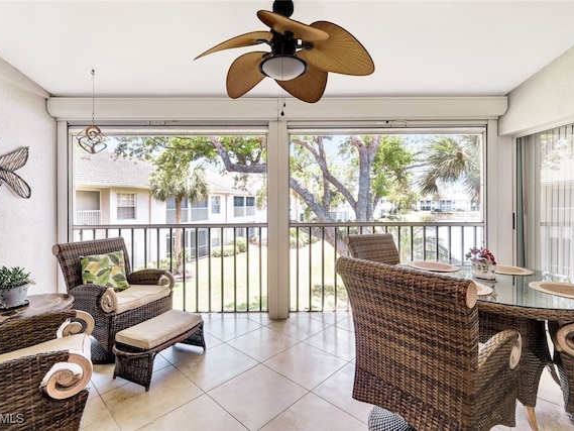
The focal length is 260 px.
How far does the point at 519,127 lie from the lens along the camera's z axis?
8.56 ft

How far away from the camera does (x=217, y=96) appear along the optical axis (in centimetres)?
268

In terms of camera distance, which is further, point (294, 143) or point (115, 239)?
point (294, 143)

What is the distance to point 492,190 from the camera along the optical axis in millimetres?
2868

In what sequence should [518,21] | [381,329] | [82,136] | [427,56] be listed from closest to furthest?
[381,329], [518,21], [427,56], [82,136]

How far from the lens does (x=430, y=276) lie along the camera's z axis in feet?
2.95

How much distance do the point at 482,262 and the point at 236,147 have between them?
2510 mm

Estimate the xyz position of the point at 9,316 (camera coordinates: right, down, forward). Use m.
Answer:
(-1.70, 0.62, 1.51)

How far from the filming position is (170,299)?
233 cm

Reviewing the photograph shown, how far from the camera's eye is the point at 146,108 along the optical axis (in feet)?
8.71

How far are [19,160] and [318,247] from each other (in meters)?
3.11

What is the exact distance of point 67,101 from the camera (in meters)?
2.59

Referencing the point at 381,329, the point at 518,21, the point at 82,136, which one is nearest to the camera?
the point at 381,329

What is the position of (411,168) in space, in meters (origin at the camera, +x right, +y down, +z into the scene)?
(1.45, -0.56, 3.08)

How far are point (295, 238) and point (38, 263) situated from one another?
263cm

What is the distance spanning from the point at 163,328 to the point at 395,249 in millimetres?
2022

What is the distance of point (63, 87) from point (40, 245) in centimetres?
159

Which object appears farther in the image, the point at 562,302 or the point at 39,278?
the point at 39,278

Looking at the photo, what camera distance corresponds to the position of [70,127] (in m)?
2.73

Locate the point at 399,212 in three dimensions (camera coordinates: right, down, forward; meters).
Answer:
(1.32, -0.04, 3.07)

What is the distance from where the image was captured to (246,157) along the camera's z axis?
300 cm

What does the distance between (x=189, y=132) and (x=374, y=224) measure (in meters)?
2.34

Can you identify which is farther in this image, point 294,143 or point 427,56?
point 294,143
